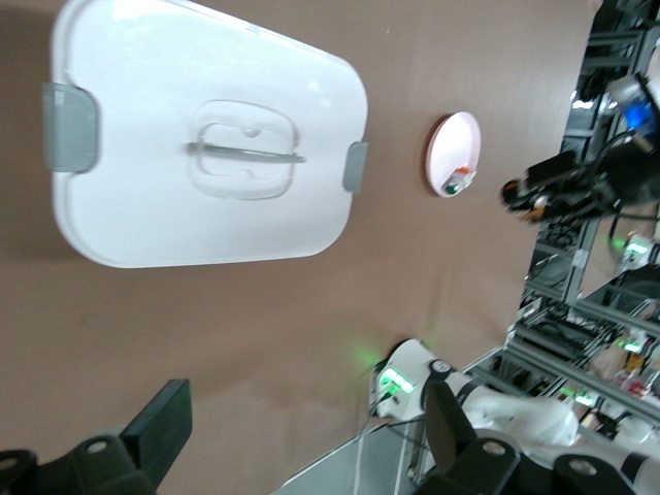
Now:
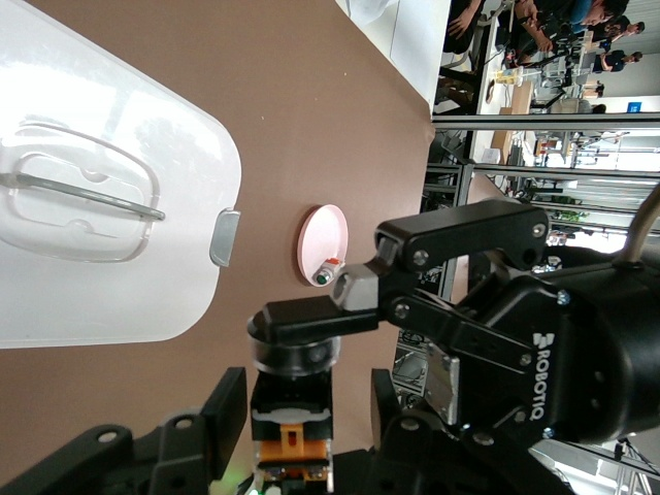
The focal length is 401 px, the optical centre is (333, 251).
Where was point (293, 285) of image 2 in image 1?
[422, 196]
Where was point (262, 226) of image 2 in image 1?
[390, 143]
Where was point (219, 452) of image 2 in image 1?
on the gripper
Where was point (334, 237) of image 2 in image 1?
[465, 146]
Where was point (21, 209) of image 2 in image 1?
[207, 167]
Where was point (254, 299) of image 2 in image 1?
[385, 213]
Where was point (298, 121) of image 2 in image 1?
[425, 26]
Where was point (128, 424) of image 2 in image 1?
[289, 313]
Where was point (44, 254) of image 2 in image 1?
[225, 197]
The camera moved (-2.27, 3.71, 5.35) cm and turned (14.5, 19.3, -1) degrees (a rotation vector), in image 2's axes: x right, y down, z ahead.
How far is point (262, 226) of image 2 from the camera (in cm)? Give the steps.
Match in image 1: (390, 143)
Lens distortion: small
Without the rotation = (390, 143) rotated by (-14.5, -19.3, 1) degrees = (254, 247)
Shift in y = 247 - 226 = 21 px
Pixels from centre = 247 - 251 = -4 px
Depth = (focal length * move down - pixels from centre * move ahead) / shift = (401 * 3.71 - (-4) * 5.35) / 21 = (1487.71 - (-21.4)) / 21 = 1509.11 / 21 = 71.9 cm
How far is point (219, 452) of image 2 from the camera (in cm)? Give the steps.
Match in image 1: it moves with the camera, so can't triangulate
Depth: about 12.3 cm
